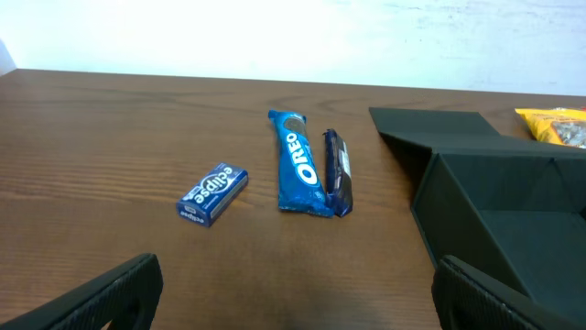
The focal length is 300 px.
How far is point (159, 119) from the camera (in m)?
0.461
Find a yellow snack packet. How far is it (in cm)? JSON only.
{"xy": [556, 124], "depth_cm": 44.9}
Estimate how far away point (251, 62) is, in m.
0.606
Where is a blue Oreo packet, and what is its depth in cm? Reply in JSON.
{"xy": [302, 196], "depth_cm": 30.0}
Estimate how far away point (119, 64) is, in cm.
60.2
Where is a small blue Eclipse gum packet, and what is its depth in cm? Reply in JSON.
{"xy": [204, 203], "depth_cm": 29.5}
